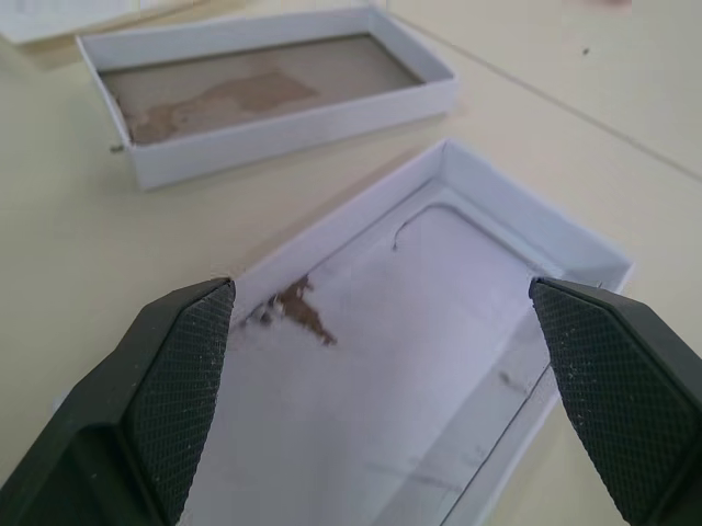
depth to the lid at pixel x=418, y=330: 18 centimetres.
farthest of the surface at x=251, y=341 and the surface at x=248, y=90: The surface at x=248, y=90.
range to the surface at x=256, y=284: 16 centimetres.
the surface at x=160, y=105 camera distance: 24 centimetres.
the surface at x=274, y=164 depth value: 23 centimetres.
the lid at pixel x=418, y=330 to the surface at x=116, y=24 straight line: 28 centimetres.
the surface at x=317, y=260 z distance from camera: 19 centimetres.
